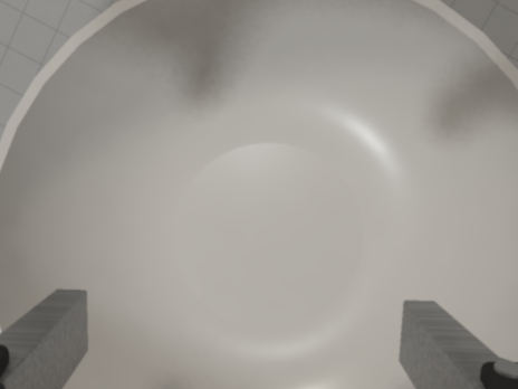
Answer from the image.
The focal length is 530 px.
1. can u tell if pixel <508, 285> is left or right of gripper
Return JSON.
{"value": "right"}
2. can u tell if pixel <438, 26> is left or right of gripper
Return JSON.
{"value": "right"}
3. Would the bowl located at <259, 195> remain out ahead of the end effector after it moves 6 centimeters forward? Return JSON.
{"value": true}
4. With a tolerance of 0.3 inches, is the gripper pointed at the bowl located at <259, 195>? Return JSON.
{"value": false}
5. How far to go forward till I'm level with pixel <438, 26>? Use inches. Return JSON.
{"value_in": 1.5}
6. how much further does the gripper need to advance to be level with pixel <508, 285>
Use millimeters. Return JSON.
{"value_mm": 51}
